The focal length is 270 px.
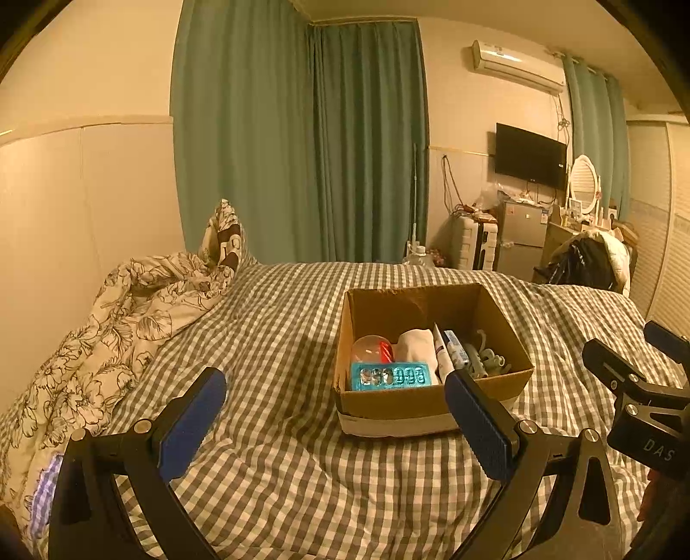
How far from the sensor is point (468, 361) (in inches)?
12.24

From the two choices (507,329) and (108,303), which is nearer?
(507,329)

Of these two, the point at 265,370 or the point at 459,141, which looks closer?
the point at 265,370

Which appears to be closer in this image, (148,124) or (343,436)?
(343,436)

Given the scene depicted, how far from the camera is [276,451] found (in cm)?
27.5

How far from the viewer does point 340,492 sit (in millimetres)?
236

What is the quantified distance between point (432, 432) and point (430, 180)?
2153mm

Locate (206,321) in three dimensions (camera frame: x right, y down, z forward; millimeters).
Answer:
(-250, 51, 475)

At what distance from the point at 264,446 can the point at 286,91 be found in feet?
6.302

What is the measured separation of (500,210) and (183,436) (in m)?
2.104

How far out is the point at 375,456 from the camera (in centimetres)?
27.2

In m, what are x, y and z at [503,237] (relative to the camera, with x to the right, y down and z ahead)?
(1.230, -0.419, 1.616)

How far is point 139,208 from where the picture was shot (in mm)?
547

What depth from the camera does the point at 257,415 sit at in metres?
0.320

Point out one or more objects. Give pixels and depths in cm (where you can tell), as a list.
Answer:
- open cardboard box (431, 407): 24.1 cm
- teal blister pack (390, 376): 30.0 cm
- white cloth (417, 349): 32.8 cm
- floral duvet (99, 345)

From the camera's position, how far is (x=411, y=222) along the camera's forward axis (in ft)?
7.271

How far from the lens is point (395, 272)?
2.140 feet

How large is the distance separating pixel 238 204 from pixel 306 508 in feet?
3.804
